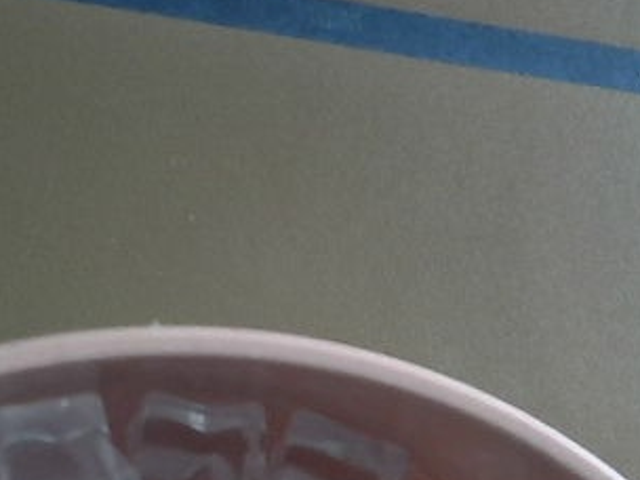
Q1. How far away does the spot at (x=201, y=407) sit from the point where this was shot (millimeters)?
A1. 175 millimetres.

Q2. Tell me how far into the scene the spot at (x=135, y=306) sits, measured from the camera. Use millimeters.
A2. 213 millimetres.

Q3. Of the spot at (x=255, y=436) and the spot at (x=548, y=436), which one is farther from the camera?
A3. The spot at (x=255, y=436).

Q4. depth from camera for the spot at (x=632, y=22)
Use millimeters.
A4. 235 millimetres.

